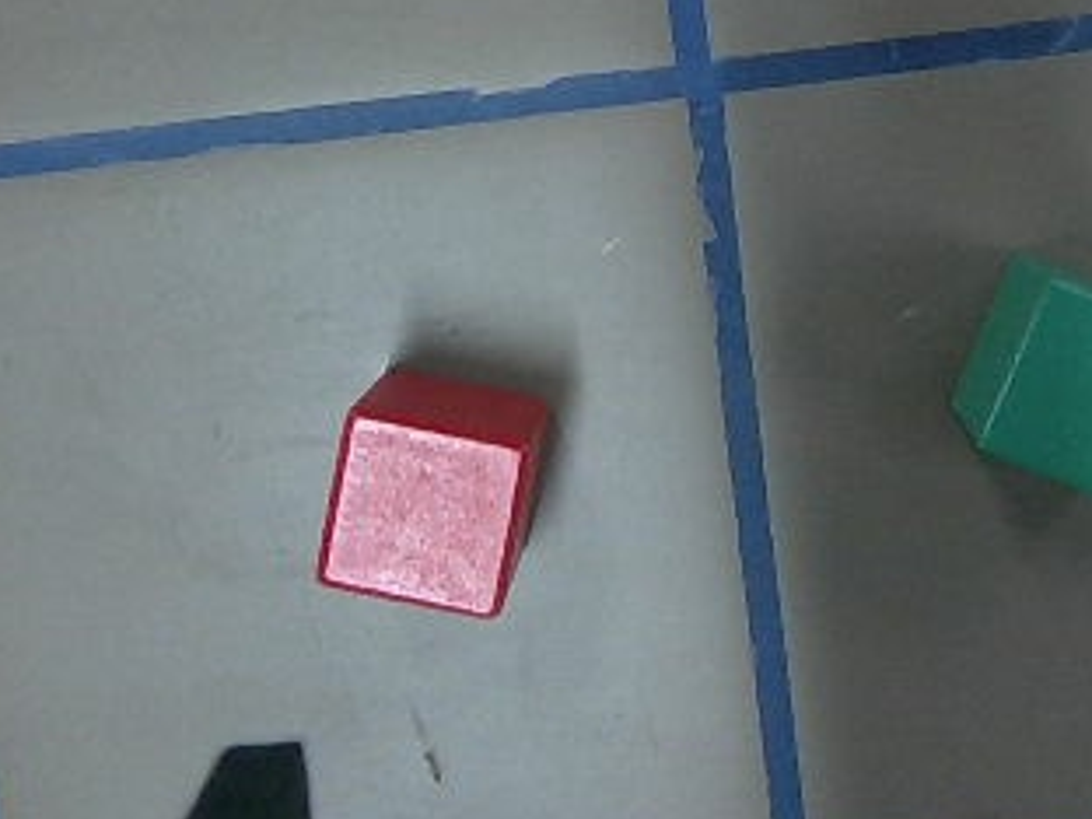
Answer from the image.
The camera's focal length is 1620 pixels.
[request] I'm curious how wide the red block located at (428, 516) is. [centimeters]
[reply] Approximately 4.9 cm.
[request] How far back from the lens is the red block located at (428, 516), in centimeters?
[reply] Approximately 40.6 cm.
